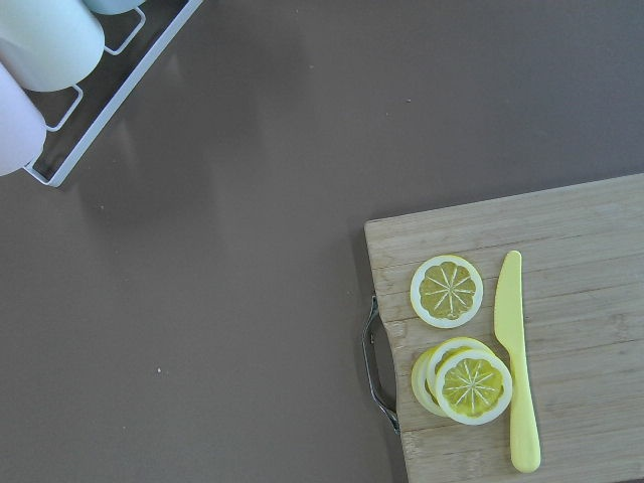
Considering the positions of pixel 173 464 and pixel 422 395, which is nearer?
pixel 422 395

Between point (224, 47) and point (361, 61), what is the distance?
123mm

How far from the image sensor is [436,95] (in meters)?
0.405

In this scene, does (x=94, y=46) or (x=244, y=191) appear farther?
(x=244, y=191)

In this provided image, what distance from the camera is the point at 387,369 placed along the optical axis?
0.397 meters

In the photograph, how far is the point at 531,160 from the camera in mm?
396

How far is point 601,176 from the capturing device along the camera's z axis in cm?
39.2

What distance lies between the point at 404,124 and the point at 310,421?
267mm

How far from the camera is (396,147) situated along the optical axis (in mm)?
405

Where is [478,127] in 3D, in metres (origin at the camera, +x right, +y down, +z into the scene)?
(0.133, -0.100, 0.401)

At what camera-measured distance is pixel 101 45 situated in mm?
341

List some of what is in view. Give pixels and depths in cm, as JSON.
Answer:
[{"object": "yellow knife", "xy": [518, 351], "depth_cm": 36.9}]

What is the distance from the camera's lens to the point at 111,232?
16.44 inches

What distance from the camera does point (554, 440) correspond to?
1.217 ft

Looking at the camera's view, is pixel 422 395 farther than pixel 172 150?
No

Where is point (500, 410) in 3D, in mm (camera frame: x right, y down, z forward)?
(137, 127, 359)

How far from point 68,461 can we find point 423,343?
1.070 ft

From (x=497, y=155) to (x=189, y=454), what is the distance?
369mm
